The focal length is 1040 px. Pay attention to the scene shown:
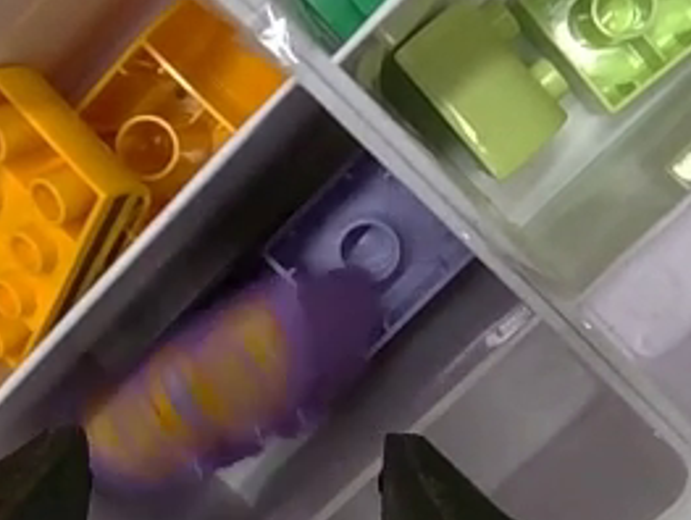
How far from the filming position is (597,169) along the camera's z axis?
0.799 feet

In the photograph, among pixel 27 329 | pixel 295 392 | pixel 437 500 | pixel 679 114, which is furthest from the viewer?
pixel 679 114

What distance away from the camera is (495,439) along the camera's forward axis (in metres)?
0.25

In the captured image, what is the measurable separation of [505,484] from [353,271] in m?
0.08

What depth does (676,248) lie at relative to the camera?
0.807 ft

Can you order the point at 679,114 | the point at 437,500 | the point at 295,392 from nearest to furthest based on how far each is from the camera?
the point at 437,500 < the point at 295,392 < the point at 679,114

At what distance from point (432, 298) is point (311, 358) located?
0.132 ft

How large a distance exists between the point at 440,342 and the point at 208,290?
0.161 ft

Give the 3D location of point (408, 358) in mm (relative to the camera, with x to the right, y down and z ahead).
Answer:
(12, 19, 200)

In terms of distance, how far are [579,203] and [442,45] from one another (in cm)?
6.4

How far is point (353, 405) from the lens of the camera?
0.21 metres

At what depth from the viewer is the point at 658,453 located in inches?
7.90

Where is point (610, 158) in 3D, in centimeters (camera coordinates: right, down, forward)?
(6.0, -2.3, 24.3)

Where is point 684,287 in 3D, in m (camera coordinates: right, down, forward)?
(0.079, 0.007, 0.247)

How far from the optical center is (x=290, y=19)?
0.13 metres

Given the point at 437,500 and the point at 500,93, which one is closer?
the point at 437,500

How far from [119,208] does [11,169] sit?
2.2cm

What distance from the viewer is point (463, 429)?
254 millimetres

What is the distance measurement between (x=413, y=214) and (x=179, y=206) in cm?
8.2

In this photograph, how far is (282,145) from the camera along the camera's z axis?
173 mm

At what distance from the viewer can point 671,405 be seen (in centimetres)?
17.6

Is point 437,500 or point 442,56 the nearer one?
point 437,500

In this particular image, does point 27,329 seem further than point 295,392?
Yes
